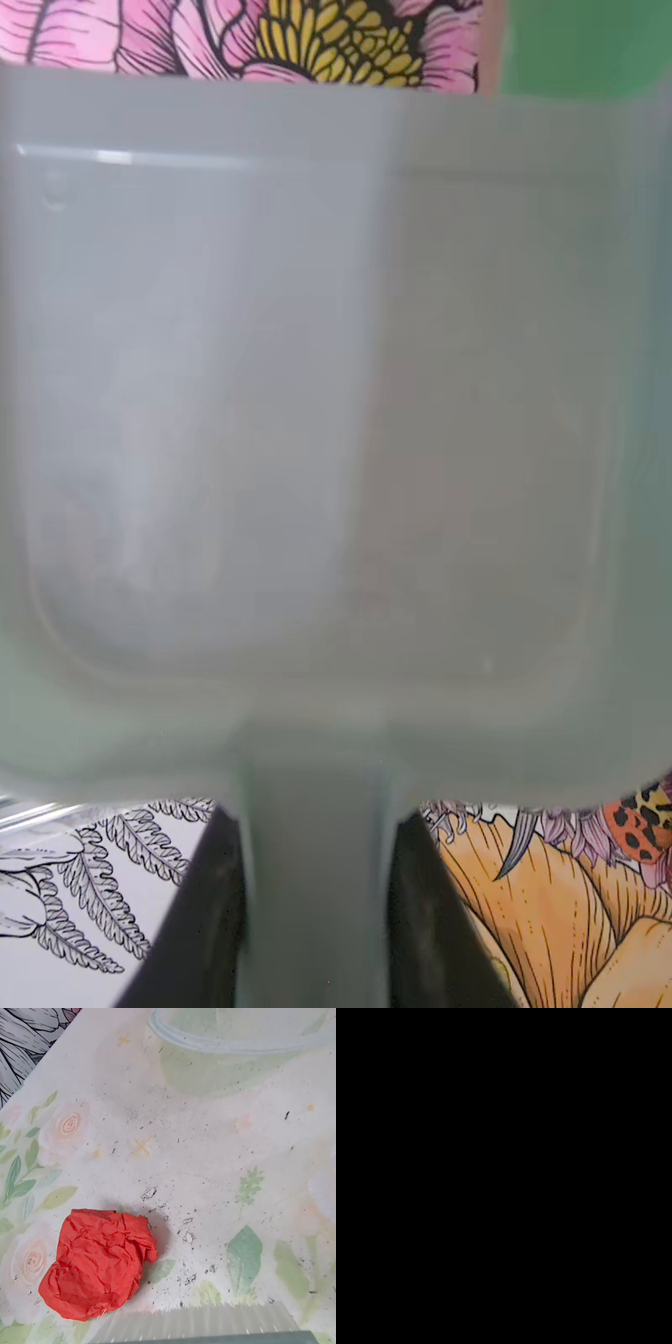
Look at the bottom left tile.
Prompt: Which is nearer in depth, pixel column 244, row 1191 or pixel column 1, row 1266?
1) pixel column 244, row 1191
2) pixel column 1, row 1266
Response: 1

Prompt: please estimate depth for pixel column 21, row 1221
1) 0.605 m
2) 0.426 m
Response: 2

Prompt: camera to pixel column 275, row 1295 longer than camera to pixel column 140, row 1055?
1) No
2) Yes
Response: 1

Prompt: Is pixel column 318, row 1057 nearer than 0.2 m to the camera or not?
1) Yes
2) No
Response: 2

